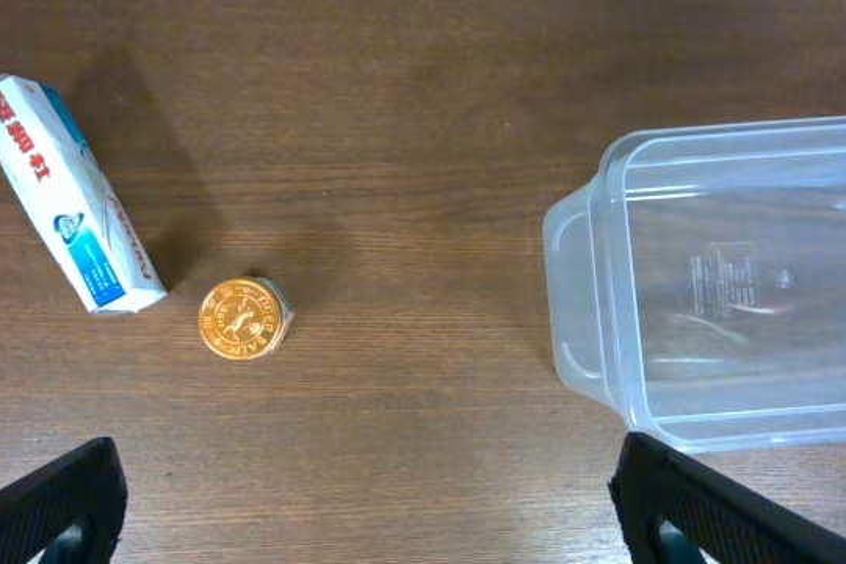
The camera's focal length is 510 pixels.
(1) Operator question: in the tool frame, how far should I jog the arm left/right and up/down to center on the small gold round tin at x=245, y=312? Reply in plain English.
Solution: It's 6.1 cm to the left and 4.5 cm down.
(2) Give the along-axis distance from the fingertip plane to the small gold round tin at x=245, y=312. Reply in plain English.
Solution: It's 13.8 cm.
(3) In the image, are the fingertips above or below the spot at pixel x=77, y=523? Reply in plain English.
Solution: The fingertips appear above the spot at pixel x=77, y=523 in the image.
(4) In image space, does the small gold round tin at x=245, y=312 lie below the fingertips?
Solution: No.
